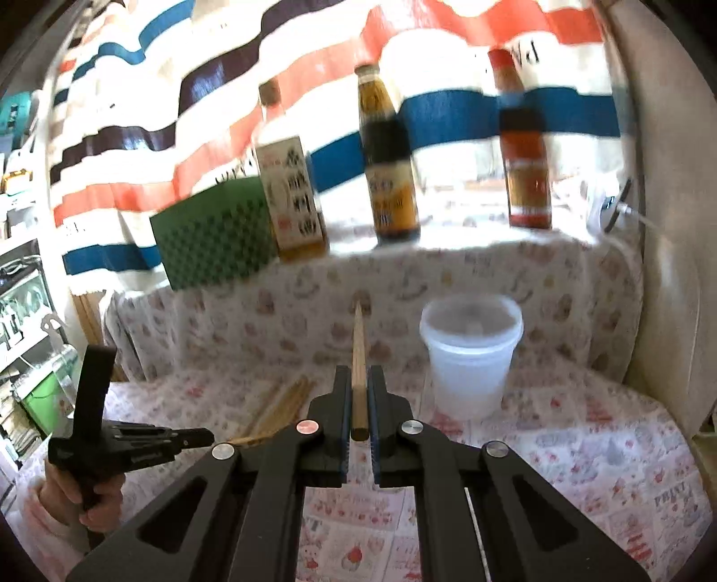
Hey, which is nearer the camera, the green checked box located at (215,233) or the point at (521,254)?

the point at (521,254)

How distant is the green checked box located at (215,233) from the point at (345,383)?

30.2 centimeters

What's the z-distance of the point at (284,102) from the camera?

29.5 centimeters

i need the depth for the point at (525,158)

25.7 centimeters

